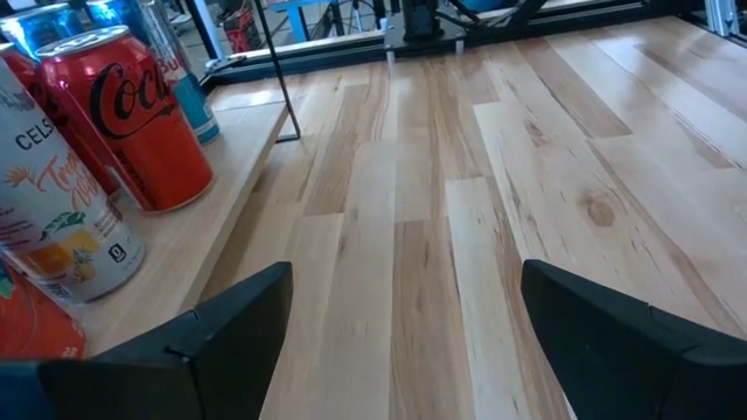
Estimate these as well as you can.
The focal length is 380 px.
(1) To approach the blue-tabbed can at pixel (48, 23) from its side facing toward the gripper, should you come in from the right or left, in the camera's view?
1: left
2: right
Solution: 2
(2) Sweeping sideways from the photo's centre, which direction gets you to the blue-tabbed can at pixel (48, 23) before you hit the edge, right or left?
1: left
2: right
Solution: 1
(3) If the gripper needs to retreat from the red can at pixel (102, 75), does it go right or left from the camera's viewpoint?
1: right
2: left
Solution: 1
